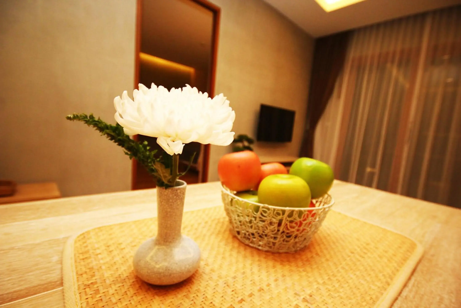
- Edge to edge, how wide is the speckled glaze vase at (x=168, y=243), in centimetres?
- 6.9 centimetres
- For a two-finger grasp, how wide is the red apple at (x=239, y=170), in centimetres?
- 7.5 centimetres
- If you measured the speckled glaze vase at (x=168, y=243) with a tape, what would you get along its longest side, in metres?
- 0.127 metres
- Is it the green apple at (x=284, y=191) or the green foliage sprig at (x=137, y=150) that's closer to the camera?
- the green foliage sprig
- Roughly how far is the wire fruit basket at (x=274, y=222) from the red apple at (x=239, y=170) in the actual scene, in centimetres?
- 10.6 centimetres
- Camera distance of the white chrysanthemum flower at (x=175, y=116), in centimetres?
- 27.5 centimetres
